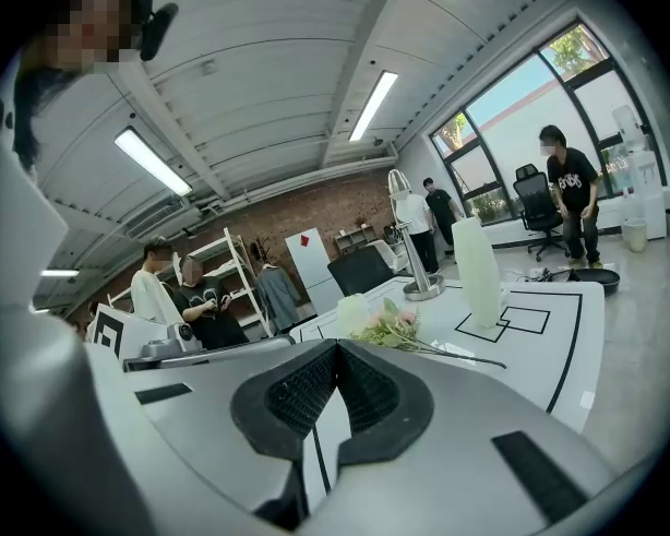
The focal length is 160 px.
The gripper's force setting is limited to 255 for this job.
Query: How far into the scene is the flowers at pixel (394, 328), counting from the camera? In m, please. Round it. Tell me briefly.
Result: 0.3 metres or so.
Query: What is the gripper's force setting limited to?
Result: The gripper's force setting is limited to 255.
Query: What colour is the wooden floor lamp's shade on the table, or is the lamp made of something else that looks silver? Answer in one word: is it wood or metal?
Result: Metal
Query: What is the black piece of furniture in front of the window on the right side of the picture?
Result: It is a black office chair.
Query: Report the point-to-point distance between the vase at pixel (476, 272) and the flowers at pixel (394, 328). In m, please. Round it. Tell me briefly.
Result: Straight line: 0.2 metres.
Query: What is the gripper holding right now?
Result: The gripper isn't holding anything.
